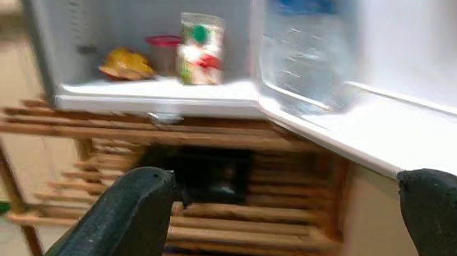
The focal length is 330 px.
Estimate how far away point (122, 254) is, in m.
0.06
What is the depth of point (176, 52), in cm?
61.0
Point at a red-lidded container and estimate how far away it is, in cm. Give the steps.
Position in the image: (163, 47)
Opposite edges: (162, 35), (162, 75)
Apparent span = 75 - 35 = 40 px
Actual span ~ 7.5 cm
Depth = focal length * actual span / apparent span = 330 * 7.5 / 40 = 61.9 cm
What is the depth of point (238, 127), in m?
0.53
